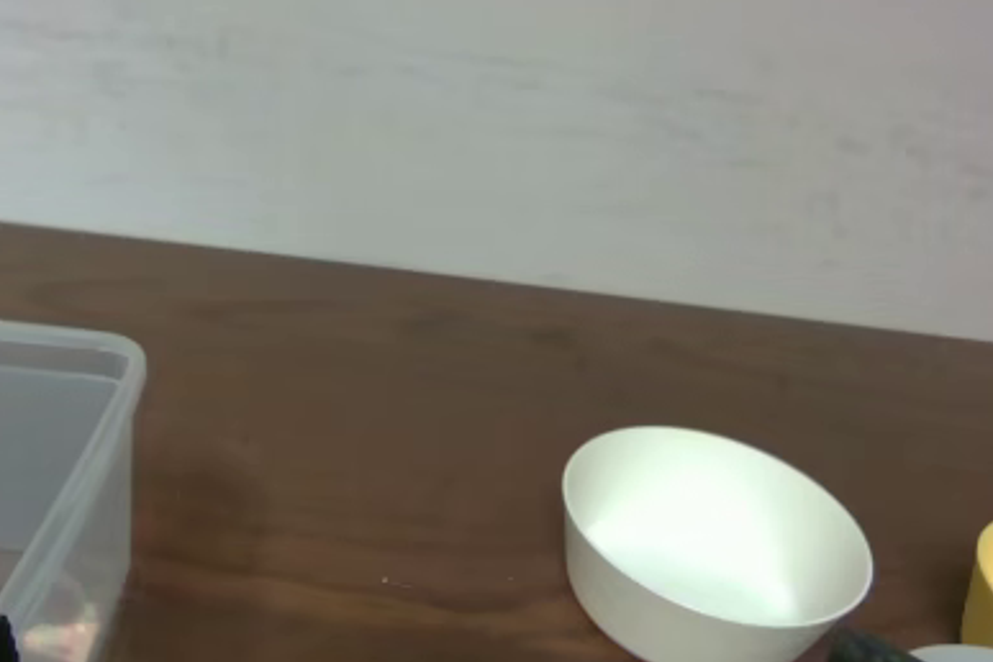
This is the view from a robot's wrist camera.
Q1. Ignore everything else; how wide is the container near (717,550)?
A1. ~11.3 cm

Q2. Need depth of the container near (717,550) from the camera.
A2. ~37.1 cm

